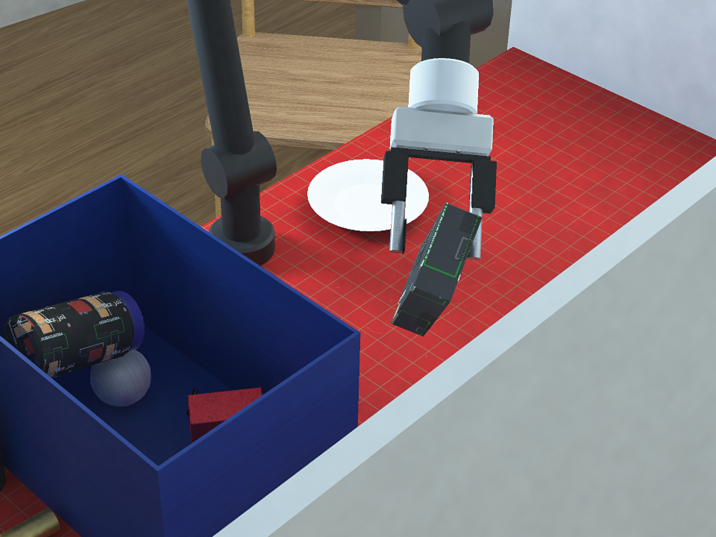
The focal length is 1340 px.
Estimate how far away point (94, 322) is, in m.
1.448
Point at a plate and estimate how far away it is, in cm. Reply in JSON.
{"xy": [359, 195], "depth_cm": 187.8}
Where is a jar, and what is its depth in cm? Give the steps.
Pixel: (77, 332)
Edge pixels: (66, 302), (83, 368)
Apparent span = sqrt((83 - 66)^2 + (368 - 302)^2) = 68 px
Actual span ≈ 7.3 cm
Distance = focal length * actual span / apparent span = 1340 * 7.3 / 68 = 143.9 cm
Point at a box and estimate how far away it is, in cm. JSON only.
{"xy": [436, 269], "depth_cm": 127.8}
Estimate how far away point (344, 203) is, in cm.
186.4
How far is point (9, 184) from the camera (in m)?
3.385
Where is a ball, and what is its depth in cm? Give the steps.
Pixel: (121, 379)
Edge pixels: (94, 392), (150, 370)
Apparent span = sqrt((150 - 94)^2 + (392 - 370)^2) = 60 px
Actual span ≈ 6.7 cm
Distance = focal length * actual span / apparent span = 1340 * 6.7 / 60 = 149.6 cm
